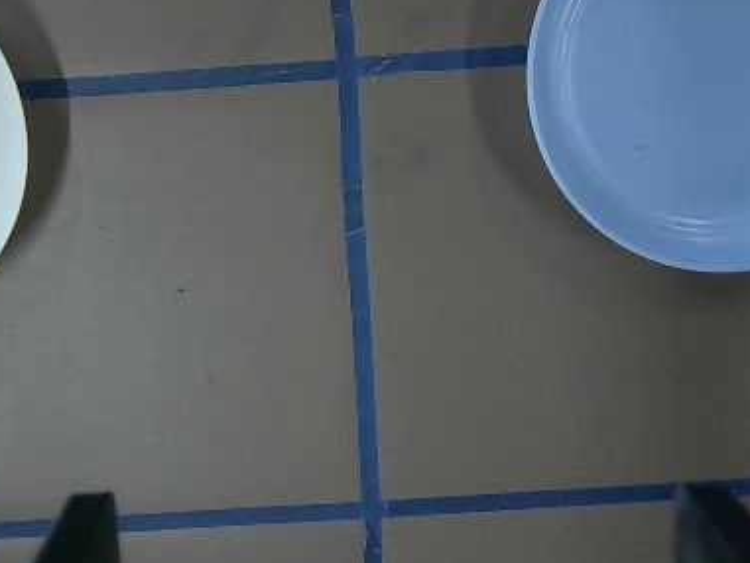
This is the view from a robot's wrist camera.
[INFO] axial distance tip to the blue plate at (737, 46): 31 cm.
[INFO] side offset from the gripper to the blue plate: 19 cm right.
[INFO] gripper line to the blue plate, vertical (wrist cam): 10 cm up.
